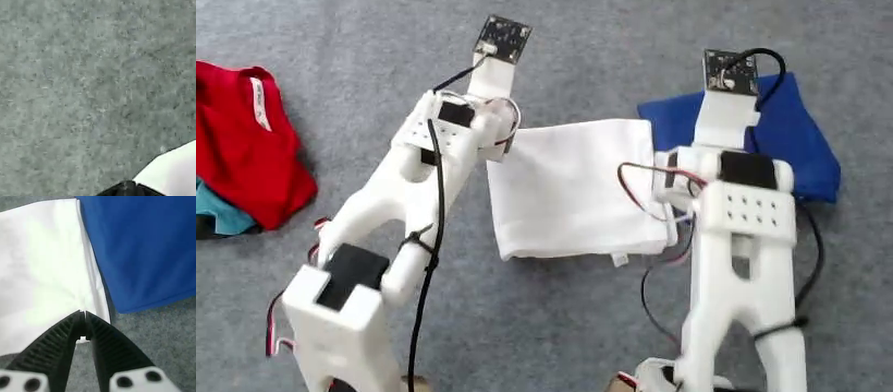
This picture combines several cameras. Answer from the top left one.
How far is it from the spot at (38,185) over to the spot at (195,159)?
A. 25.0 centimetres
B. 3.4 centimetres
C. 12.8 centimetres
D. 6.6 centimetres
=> D
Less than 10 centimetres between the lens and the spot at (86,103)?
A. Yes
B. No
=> B
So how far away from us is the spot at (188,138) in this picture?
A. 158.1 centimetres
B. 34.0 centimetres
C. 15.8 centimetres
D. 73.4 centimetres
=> C
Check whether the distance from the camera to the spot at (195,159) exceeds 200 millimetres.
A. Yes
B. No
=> B
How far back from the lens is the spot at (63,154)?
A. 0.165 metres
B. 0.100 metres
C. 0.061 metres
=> A
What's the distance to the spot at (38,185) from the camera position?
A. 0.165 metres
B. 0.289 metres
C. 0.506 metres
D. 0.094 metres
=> A
